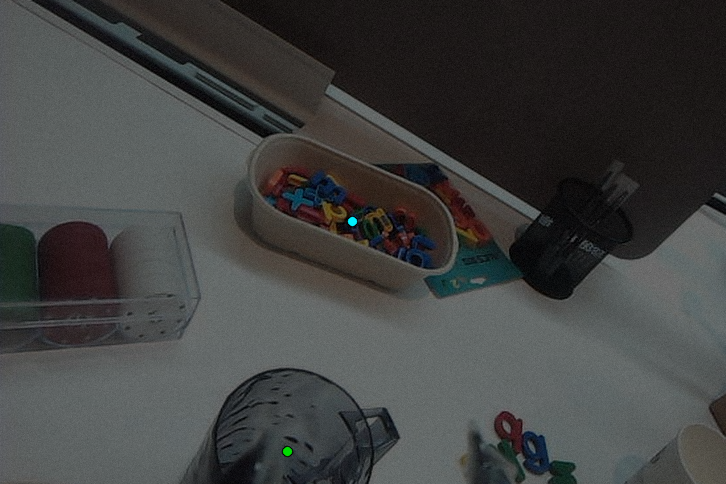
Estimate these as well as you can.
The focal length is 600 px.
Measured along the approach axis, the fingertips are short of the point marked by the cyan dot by 37.1 cm.
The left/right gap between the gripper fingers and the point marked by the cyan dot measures 6.3 cm left.
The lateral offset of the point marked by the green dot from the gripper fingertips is 7.2 cm left.
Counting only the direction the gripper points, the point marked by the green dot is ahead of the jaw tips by 15.2 cm.
